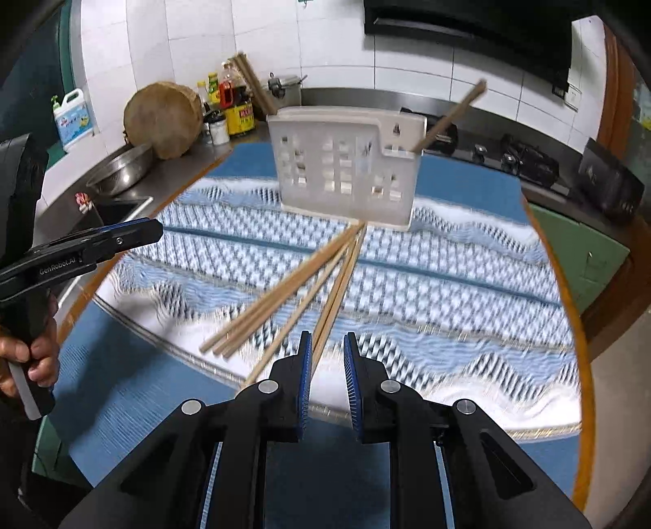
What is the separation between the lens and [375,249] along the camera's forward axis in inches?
11.66

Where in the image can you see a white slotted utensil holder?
[342,171]

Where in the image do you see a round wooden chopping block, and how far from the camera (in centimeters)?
[163,118], 57.4 centimeters

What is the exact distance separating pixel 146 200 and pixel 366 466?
0.679m

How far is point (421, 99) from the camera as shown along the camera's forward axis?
2.587 ft

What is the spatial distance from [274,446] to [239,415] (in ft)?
0.451

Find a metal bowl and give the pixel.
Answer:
(118,171)

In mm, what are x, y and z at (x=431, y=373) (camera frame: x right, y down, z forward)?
(95, 85, 196)

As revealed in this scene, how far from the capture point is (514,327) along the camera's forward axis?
212 millimetres

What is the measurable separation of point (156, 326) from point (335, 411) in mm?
218

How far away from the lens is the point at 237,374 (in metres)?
0.206

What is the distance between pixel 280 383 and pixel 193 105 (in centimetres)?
81.7

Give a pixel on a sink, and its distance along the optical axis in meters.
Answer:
(118, 212), 0.480 meters

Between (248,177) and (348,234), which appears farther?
(248,177)

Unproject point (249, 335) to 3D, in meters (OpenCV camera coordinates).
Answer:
(-0.071, 0.056, 0.229)

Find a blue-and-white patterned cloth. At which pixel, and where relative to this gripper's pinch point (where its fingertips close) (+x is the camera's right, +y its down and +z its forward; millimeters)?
(448,285), offset (137, -27, 127)

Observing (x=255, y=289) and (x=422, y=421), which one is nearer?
(x=422, y=421)

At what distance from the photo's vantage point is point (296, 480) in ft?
0.473

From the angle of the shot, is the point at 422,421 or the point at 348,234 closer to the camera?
the point at 422,421

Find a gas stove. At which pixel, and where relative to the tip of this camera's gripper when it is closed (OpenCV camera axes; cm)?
(525, 163), offset (69.6, -43.0, 46.0)

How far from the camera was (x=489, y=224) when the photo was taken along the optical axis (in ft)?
1.067

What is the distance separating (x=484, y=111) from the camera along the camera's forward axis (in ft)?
2.350

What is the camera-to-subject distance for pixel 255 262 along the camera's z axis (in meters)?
0.297
